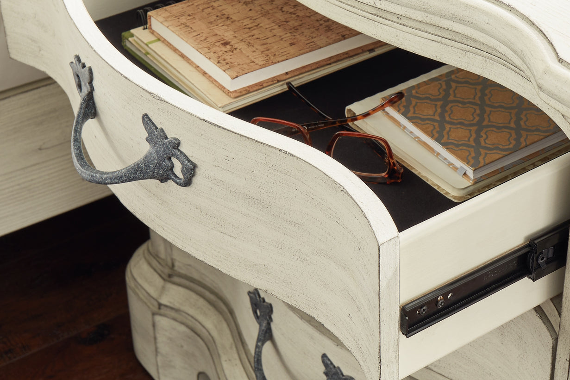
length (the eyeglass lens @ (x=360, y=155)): 0.048 meters
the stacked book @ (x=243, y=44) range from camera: 1.089 meters
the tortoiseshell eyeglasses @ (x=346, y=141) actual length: 0.132 meters
